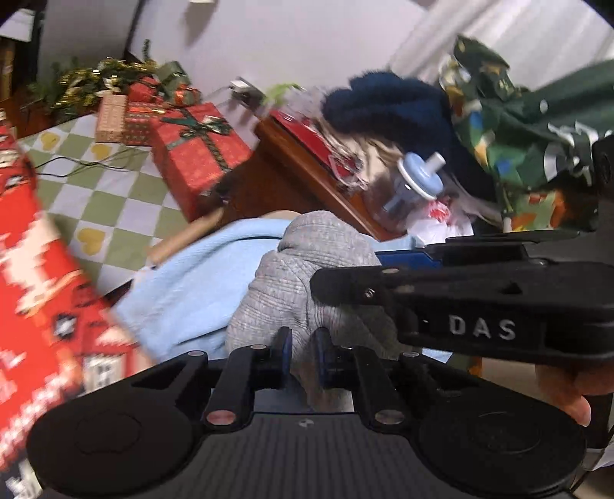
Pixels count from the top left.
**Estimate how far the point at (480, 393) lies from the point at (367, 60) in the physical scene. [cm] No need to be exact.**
84 cm.

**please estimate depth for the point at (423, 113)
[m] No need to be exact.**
0.40 m.

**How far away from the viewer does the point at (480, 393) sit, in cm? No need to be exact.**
6 cm.

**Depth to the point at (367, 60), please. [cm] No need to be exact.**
63 cm.

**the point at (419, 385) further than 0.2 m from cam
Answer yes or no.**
No.

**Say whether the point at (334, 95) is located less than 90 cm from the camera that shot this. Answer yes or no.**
Yes.

